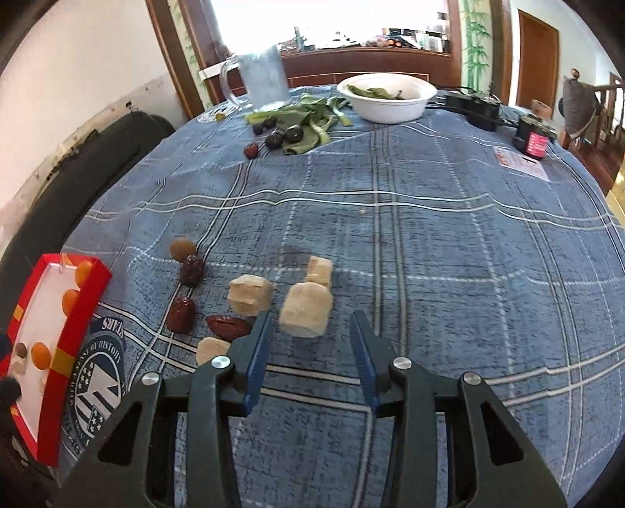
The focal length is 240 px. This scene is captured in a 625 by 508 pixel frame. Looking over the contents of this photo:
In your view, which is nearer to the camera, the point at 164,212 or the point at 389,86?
the point at 164,212

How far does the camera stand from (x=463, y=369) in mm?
104

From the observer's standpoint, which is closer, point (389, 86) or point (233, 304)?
point (233, 304)

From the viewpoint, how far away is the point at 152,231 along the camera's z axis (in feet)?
0.76

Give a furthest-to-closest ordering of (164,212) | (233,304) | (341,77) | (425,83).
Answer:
(341,77) → (425,83) → (164,212) → (233,304)

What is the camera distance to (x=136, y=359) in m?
0.13

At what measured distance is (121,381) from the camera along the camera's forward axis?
0.418ft

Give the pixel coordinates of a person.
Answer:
(578, 105)

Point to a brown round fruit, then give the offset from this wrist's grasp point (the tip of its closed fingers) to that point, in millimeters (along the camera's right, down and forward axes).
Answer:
[183, 248], offset (-107, -45, 53)

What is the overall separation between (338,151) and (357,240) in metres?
0.13

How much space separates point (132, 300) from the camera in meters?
0.16

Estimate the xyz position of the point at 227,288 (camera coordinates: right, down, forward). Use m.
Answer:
(-0.061, 0.022, 0.168)

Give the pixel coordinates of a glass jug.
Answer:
(262,78)

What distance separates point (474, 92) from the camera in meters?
0.27

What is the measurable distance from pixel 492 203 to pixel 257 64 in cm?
41.2

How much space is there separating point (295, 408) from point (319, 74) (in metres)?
1.12

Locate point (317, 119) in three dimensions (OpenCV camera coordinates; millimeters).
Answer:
(12, -213, 326)

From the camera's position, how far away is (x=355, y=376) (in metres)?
0.12

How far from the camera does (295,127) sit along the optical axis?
29.0 cm

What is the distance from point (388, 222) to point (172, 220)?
0.23 meters
